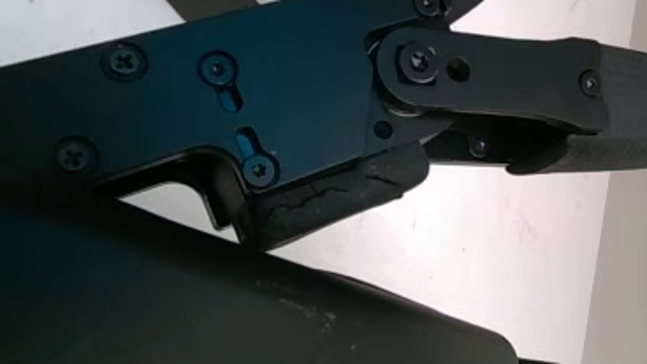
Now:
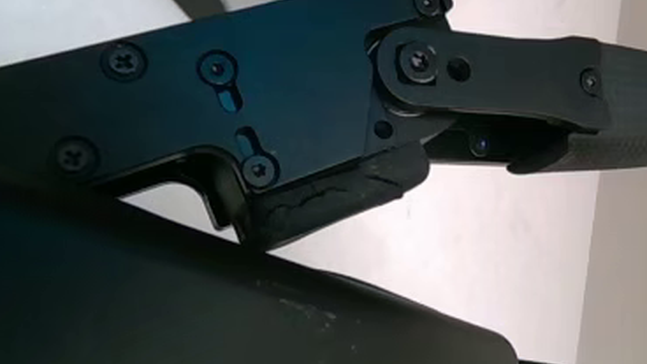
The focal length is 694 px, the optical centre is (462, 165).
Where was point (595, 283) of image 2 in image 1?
[601, 290]
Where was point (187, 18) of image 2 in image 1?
[182, 19]
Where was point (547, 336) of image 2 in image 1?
[552, 345]
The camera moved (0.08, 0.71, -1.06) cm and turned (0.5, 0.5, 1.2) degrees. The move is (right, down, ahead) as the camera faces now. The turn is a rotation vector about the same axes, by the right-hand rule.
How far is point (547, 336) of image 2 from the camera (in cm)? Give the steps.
Same point in image 1: (552, 345)
Lens distortion: small
With the camera's turn undone = (552, 345) rotated by (-0.5, -0.5, -1.2) degrees = (550, 349)
Shift in y = 349 - 336 = 13 px
Pixels from centre = 349 - 165 = 184 px
Depth = (focal length × move down - pixels from centre × move ahead) / shift = (694 × 0.71 - 184 × (-1.06)) / 13 = (492.74 - (-195.04)) / 13 = 687.78 / 13 = 52.9 cm
